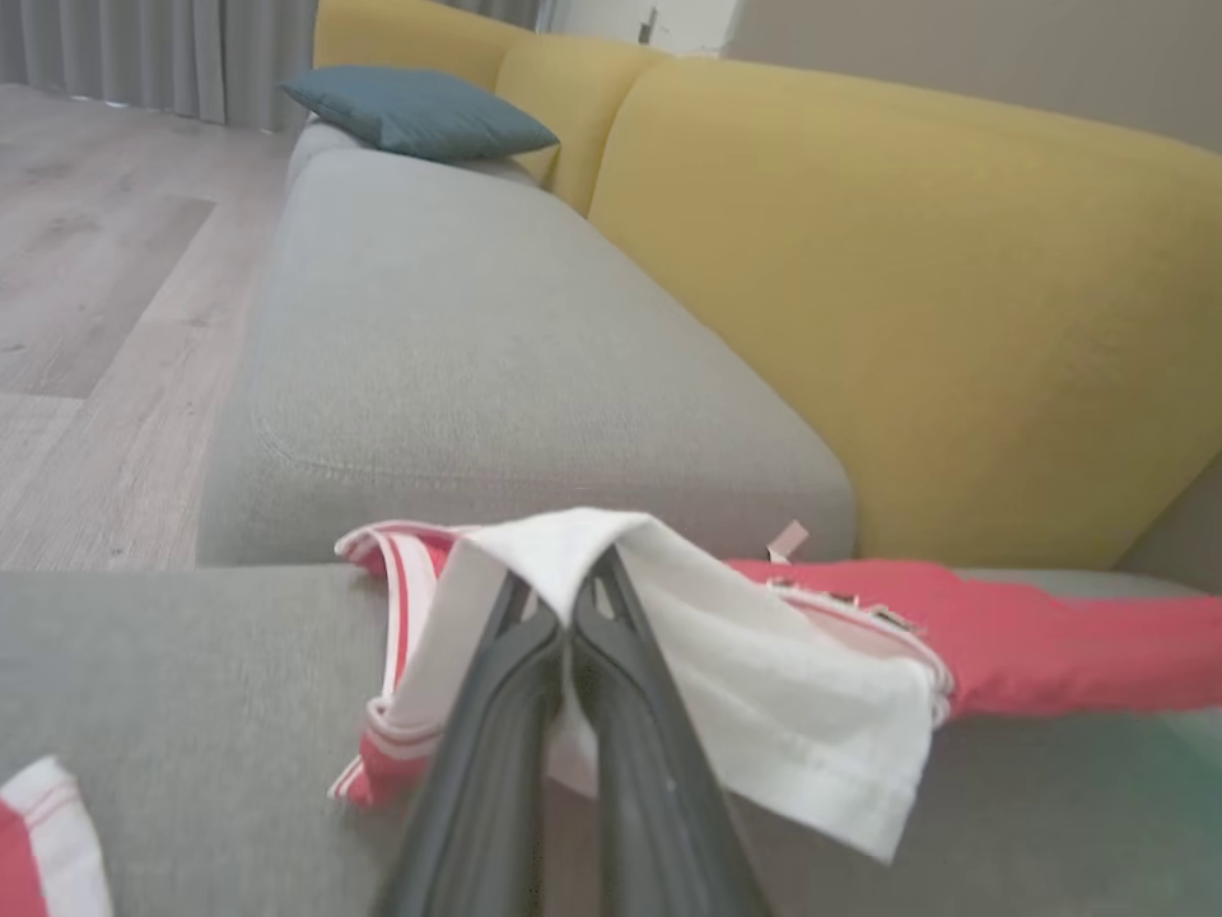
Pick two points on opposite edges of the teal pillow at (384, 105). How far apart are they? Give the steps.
True size ~ 63.5 cm
Edge pixels: (285, 84), (557, 142)
Apparent size = sqrt((557 - 285)**2 + (142 - 84)**2) = 278 px
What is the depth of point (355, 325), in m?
0.534
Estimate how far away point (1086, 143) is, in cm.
49.7
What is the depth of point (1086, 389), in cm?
48.2
